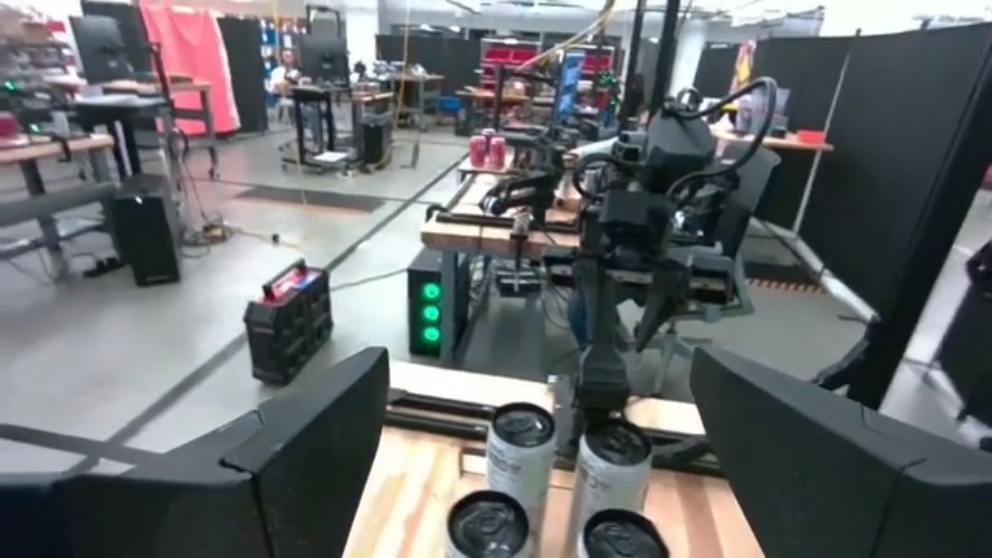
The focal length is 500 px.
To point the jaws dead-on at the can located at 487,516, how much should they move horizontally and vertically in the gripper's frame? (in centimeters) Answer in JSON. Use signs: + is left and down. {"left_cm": 1.8, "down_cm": 20.0}
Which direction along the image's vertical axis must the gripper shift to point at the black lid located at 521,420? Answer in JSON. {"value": "down"}
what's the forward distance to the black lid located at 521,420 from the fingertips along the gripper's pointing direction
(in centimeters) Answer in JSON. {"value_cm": 26.0}
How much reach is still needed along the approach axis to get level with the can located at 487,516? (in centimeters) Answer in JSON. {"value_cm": 15.9}
